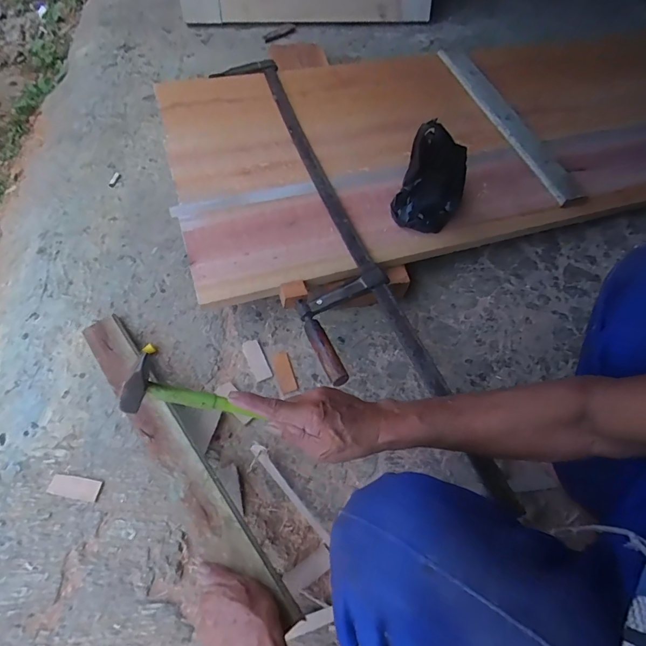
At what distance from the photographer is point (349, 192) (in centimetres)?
78.8

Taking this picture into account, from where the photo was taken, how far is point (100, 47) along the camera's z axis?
1134 millimetres

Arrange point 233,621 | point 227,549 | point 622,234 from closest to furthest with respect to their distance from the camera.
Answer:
point 233,621
point 227,549
point 622,234

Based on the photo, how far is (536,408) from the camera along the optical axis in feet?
1.321

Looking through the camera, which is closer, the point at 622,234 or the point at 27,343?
the point at 27,343

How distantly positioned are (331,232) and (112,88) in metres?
0.796

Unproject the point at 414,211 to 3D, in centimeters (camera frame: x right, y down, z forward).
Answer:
(16.8, -20.3, 72.5)

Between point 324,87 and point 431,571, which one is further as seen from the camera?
point 324,87

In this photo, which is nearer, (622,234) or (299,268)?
(299,268)

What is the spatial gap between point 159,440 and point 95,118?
2.847 feet

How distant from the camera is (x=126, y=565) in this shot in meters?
0.557

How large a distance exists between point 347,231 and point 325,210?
2.45 inches

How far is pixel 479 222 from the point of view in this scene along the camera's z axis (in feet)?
2.594

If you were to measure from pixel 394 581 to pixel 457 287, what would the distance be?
64.2 centimetres

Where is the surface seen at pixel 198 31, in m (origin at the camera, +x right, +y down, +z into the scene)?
(-0.381, -0.894, 1.217)

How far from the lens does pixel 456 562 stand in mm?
269

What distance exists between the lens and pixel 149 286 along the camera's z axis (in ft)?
2.560

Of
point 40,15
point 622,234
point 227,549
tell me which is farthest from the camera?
point 40,15

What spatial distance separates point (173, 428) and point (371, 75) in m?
0.919

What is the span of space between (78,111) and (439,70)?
0.930 meters

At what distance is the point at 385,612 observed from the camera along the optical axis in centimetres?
26.9

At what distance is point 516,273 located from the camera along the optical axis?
33.07 inches

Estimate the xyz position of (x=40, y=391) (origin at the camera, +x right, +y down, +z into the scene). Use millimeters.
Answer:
(-477, 115, 670)
